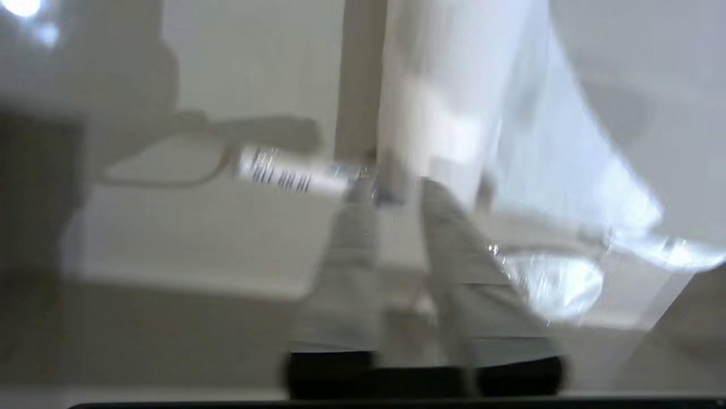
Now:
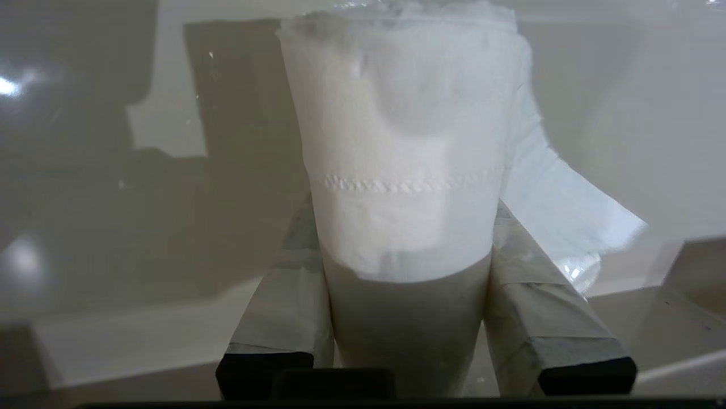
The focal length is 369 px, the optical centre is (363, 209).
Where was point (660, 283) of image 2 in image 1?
[651, 327]
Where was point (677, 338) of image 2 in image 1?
[657, 370]
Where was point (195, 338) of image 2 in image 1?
[228, 250]
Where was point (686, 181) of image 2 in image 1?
[693, 223]
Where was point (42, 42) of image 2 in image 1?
out of view
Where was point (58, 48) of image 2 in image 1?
out of view
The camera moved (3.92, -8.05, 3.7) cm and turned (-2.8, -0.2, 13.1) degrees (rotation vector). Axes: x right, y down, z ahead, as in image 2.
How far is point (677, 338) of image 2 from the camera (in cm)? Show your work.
Match in image 1: (657, 370)
Lens distortion: small
With the camera's turn undone = (657, 370) rotated by (2.8, 0.2, -13.1) degrees = (681, 280)
Shift in y = 280 - 338 = -58 px
Pixels from centre = 280 - 209 = 71 px
Depth = (focal length · move down - pixels from centre · move ahead) / shift = (369 · (-8.05) - 71 · 3.7) / (-58) = (-2970.45 - 262.7) / (-58) = -3233.15 / (-58) = 55.7 cm
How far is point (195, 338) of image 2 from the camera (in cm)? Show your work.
Match in image 1: (228, 250)
Lens distortion: small
With the camera's turn undone = (228, 250) rotated by (2.8, 0.2, -13.1) degrees = (241, 261)
Shift in y = 261 - 338 = -77 px
Pixels from centre = 261 - 209 = 52 px
Depth = (focal length · move down - pixels from centre · move ahead) / shift = (369 · (-8.05) - 52 · 3.7) / (-77) = (-2970.45 - 192.4) / (-77) = -3162.85 / (-77) = 41.1 cm
